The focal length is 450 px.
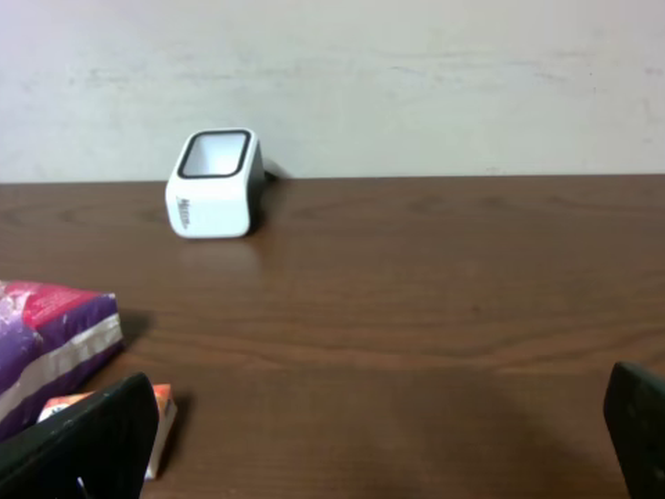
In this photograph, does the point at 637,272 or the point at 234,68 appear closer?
the point at 637,272

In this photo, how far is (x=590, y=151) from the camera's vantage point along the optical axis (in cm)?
53.6

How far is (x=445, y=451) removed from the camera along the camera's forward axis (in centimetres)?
25.6

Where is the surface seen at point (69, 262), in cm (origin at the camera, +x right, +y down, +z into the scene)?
(-26.9, 1.4, 48.6)

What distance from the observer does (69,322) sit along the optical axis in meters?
0.318

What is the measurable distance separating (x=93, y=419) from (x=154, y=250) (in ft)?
1.441

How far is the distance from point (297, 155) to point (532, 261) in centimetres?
33.7

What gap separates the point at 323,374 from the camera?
0.317 meters

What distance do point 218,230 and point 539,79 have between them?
0.405 meters

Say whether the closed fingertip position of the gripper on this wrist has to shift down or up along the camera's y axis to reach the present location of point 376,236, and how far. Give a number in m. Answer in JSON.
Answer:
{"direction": "up", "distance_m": 0.048}

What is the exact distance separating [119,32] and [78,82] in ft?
0.310

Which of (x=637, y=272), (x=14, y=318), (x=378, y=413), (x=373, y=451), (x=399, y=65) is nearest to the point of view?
(x=373, y=451)

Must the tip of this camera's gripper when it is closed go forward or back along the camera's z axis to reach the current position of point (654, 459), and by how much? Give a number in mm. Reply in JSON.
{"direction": "back", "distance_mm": 18}

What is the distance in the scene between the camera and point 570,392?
27.8 cm

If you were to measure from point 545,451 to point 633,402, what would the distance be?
0.653ft

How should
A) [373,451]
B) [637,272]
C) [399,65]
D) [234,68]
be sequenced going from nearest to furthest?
[373,451], [637,272], [399,65], [234,68]

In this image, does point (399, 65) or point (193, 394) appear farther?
point (399, 65)

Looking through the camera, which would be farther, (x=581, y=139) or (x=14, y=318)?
(x=581, y=139)

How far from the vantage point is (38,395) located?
29.8 cm

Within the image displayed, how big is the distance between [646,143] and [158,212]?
0.606m

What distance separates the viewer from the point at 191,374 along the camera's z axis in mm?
332

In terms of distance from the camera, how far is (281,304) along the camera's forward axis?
1.281ft

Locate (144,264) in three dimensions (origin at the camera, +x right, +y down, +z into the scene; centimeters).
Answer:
(-18.7, 1.5, 46.9)

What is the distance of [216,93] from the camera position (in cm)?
57.9

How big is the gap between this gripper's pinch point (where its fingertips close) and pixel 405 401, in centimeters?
20.9

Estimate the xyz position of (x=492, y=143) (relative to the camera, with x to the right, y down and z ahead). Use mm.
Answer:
(203, -134, 552)

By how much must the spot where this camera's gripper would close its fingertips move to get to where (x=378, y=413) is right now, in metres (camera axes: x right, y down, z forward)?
(0.022, 0.070, 0.189)
